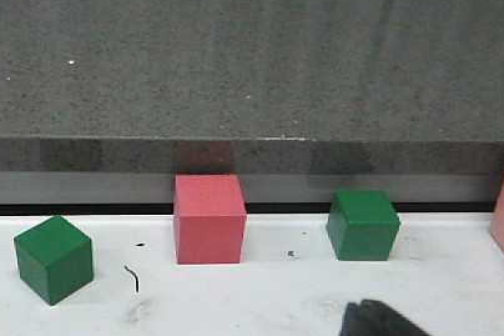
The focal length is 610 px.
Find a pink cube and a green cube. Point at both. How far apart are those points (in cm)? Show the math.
Pink cube: pixel (210, 217), depth ≈ 53.8 cm
Green cube: pixel (54, 251), depth ≈ 51.1 cm
Difference across the image ≈ 13.5 cm
Depth difference = 53.8 - 51.1 = 2.7 cm
Distance = √(difference across the image² + depth difference²) = √(13.5² + 2.7²) = 13.8 cm
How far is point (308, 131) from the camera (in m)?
0.59
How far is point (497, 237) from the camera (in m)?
0.61
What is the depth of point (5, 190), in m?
0.61
